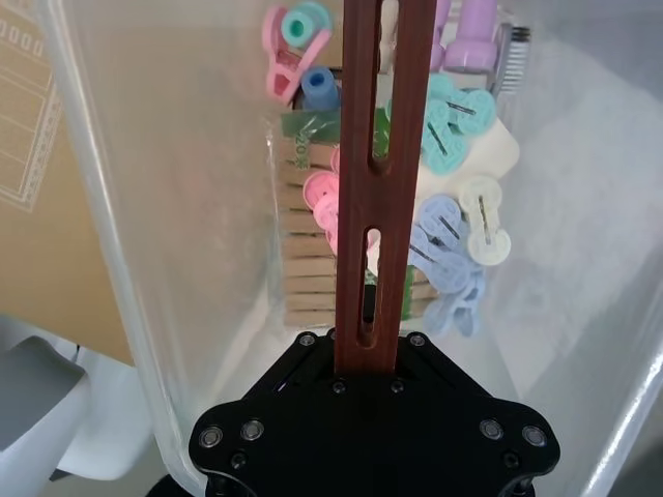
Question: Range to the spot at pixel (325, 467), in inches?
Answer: roughly 3.9in

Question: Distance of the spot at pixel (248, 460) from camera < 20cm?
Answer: yes

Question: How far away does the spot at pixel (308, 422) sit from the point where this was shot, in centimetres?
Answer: roughly 11.1cm

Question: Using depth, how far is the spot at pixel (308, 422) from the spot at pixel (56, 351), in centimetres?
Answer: roughly 50.9cm

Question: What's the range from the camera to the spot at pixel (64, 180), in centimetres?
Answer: roughly 37.6cm

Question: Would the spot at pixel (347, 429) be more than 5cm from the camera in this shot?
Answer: yes

